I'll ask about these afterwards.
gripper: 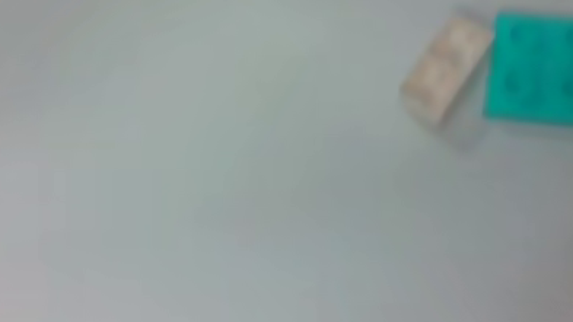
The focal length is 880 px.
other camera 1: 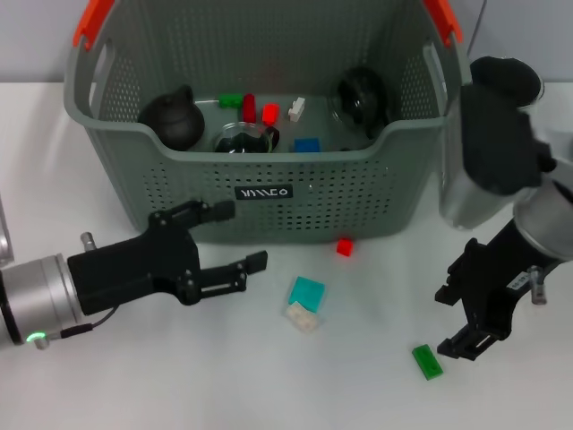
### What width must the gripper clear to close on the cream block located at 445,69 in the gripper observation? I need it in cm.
approximately 1.5 centimeters

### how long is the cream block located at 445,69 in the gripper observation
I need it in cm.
approximately 3.4 centimeters

